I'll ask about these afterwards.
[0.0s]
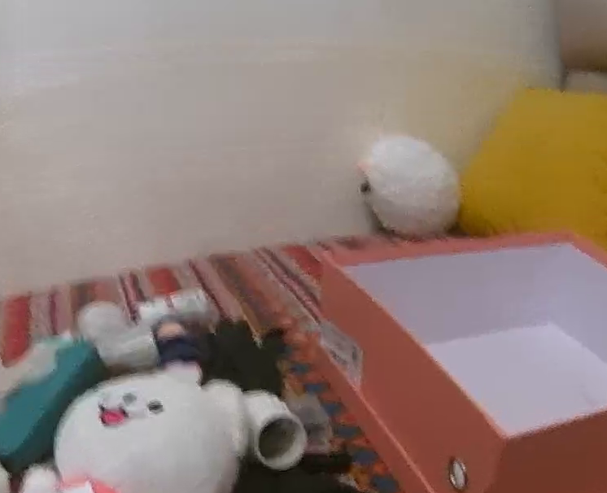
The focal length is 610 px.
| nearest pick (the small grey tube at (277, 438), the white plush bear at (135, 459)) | The white plush bear. |
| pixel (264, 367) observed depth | 0.62 m. |
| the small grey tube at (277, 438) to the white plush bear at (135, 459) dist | 0.13 m. |
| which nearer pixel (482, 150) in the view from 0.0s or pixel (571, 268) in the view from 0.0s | Pixel (571, 268) in the view from 0.0s. |
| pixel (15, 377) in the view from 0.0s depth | 0.56 m. |
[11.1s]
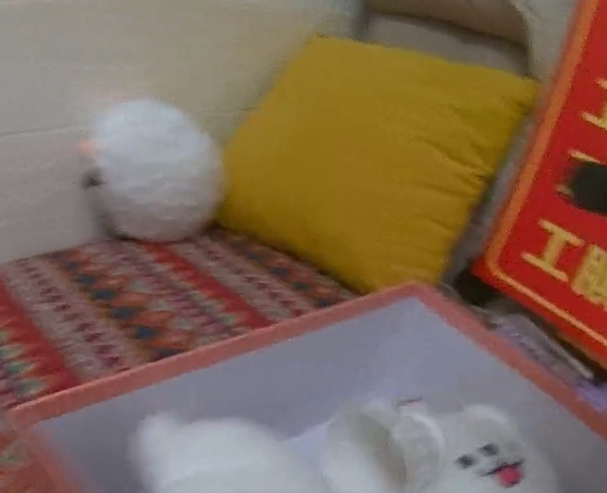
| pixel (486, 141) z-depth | 0.72 m. |
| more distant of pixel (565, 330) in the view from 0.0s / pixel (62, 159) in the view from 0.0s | Pixel (62, 159) in the view from 0.0s. |
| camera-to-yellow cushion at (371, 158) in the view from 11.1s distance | 0.74 m. |
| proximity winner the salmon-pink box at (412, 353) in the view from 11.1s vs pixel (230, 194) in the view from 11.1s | The salmon-pink box at (412, 353) in the view from 11.1s. |
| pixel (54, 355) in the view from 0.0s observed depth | 0.58 m. |
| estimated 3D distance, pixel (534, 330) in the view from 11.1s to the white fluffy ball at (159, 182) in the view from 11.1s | 0.48 m. |
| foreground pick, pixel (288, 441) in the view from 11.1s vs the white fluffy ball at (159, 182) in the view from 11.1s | Pixel (288, 441) in the view from 11.1s. |
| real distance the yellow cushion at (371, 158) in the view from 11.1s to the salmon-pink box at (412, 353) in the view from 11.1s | 0.31 m. |
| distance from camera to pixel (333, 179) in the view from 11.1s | 0.74 m. |
